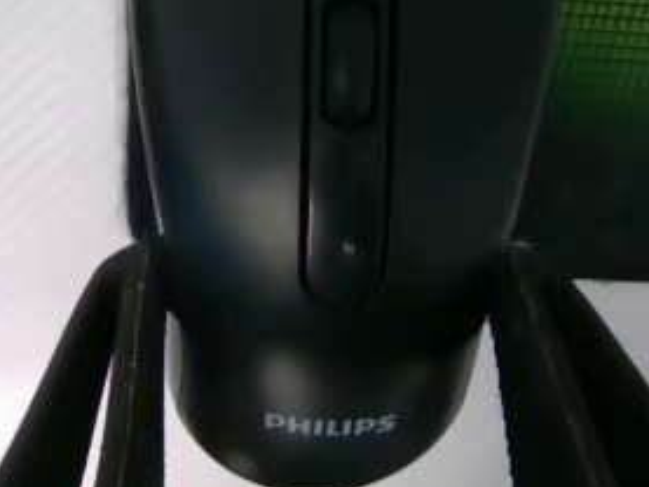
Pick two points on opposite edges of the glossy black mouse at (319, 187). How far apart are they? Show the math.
Physical size ~ 5.3 cm
Endpoints: (153, 187), (521, 187)
Size in the image = 521 - 153 = 368 px
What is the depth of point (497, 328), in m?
0.11
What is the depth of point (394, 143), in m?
0.10
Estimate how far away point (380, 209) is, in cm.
10.1
